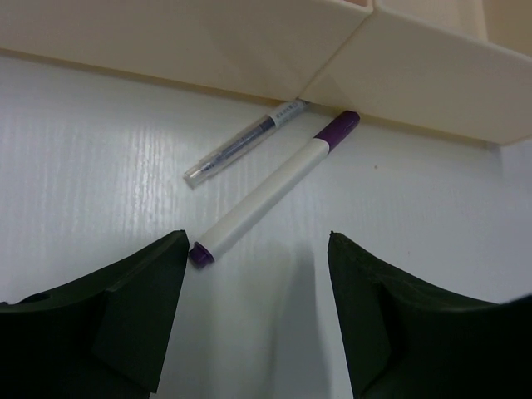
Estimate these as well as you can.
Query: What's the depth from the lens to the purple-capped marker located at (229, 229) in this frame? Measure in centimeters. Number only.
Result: 16.0
